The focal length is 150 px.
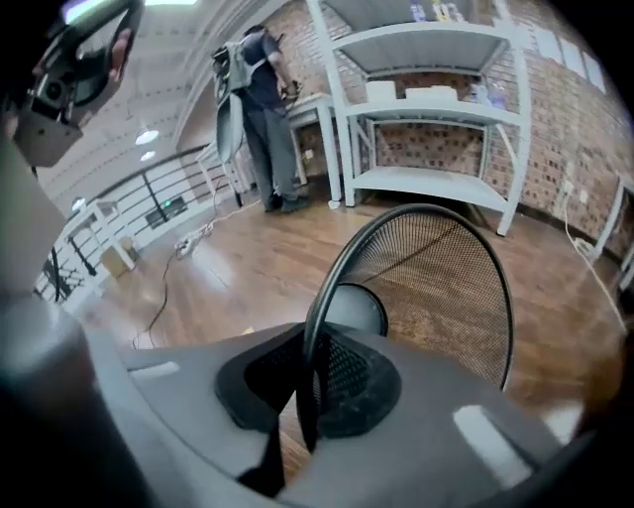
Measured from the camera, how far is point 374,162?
114.1cm

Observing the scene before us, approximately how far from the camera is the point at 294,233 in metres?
0.790

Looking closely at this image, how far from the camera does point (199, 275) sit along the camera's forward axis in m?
0.631

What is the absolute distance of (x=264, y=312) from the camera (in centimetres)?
42.9

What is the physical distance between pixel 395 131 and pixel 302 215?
103.7 centimetres

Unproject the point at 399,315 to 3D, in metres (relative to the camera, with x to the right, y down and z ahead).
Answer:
(0.223, 0.175, 0.349)

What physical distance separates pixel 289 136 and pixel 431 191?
0.906 meters

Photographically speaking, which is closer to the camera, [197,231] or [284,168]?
[284,168]

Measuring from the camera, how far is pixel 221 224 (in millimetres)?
1152

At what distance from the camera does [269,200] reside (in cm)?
112.4

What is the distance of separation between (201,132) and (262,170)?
8.885 ft

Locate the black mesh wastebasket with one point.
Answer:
(436, 289)

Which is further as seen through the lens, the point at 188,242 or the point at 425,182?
the point at 188,242

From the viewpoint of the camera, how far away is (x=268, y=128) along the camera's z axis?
744 millimetres

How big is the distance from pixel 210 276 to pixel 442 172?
5.342ft

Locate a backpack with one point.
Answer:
(239, 68)

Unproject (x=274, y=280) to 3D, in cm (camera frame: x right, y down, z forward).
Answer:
(-15.3, 11.4, 53.3)

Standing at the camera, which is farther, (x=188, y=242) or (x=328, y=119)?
(x=188, y=242)

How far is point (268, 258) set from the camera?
64.9cm
